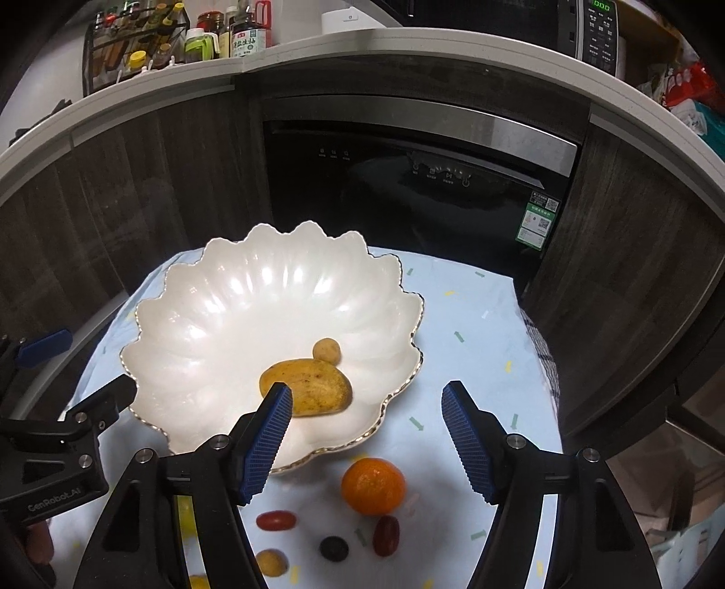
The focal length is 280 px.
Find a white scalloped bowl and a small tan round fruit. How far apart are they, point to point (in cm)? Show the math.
White scalloped bowl: pixel (217, 317), depth ≈ 28.9 cm
Small tan round fruit: pixel (326, 350), depth ≈ 24.4 cm
Offset across the image ≈ 13.9 cm
Depth offset = 28.9 - 24.4 = 4.5 cm
Distance = √(offset across the image² + depth offset²) = √(13.9² + 4.5²) = 14.6 cm
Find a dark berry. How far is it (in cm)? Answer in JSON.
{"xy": [334, 547], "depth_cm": 14.3}
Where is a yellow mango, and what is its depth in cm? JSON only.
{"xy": [306, 387], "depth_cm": 20.6}
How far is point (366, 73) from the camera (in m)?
0.315
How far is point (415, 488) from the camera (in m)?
0.185
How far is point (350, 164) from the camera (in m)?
0.447
